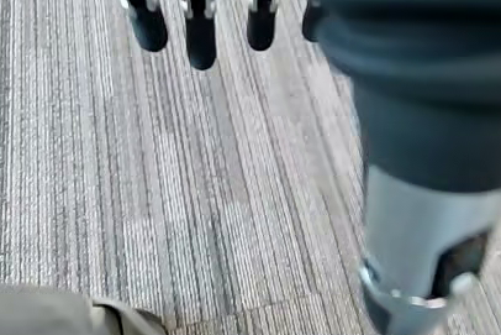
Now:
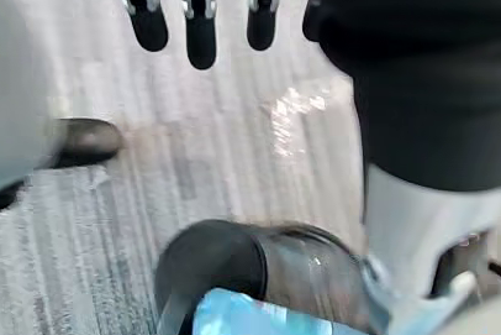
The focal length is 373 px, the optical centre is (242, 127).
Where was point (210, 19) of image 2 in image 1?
on the gripper
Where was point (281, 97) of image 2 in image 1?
hidden
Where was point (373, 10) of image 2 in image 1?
on the gripper
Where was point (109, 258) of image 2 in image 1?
out of view
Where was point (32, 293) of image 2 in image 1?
out of view
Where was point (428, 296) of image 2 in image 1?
on the gripper
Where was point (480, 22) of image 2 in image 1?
on the gripper
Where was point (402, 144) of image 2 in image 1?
on the gripper
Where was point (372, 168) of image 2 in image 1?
on the gripper
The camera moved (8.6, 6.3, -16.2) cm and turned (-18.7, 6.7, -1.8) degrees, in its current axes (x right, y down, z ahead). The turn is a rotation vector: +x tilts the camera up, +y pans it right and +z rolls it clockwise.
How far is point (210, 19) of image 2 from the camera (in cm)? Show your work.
Same point in image 1: it moves with the camera, so can't triangulate
Depth by eye ~ 16.7 cm
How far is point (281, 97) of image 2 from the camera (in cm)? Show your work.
Same point in image 1: hidden, so can't triangulate
Depth by eye ~ 65.2 cm
